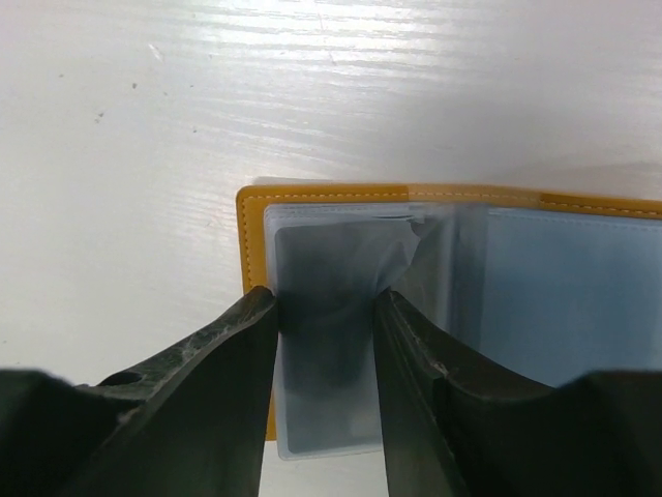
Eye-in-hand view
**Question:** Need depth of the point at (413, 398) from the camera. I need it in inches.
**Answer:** It's about 3.2 inches away.

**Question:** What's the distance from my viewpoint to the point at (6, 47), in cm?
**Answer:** I'd say 15.9 centimetres.

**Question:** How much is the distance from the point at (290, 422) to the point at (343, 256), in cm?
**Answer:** Roughly 6.4 centimetres in a straight line.

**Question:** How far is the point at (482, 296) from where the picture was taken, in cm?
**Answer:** It's roughly 14.7 centimetres from the lens.

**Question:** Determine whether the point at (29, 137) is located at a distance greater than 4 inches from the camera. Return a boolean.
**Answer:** true

